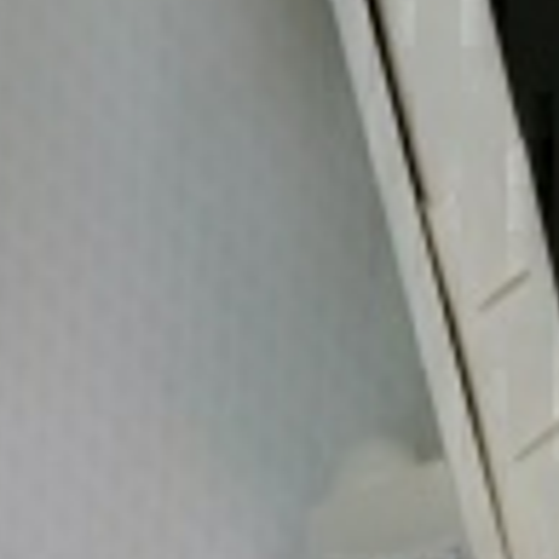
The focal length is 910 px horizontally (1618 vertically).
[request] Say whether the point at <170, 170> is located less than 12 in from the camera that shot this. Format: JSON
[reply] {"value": true}
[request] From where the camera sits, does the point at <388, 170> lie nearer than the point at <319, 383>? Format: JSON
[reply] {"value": true}
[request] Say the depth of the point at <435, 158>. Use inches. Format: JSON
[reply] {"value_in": 7.4}
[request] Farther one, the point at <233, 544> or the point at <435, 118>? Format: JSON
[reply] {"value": "point at <233, 544>"}
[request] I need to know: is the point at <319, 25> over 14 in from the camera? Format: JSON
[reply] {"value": false}
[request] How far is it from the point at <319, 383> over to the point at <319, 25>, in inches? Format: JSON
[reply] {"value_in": 1.8}
